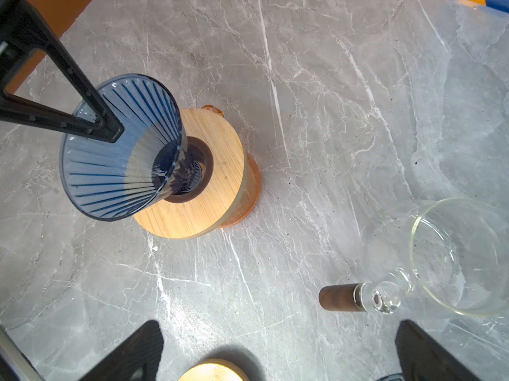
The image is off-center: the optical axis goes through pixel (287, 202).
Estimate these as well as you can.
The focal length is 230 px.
Query: How is the brown handle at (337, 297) positioned relative to the camera? Give its x, y, z in centimeters, where the axes are x right, y up, z backward.
Result: (4.9, -8.1, -20.5)
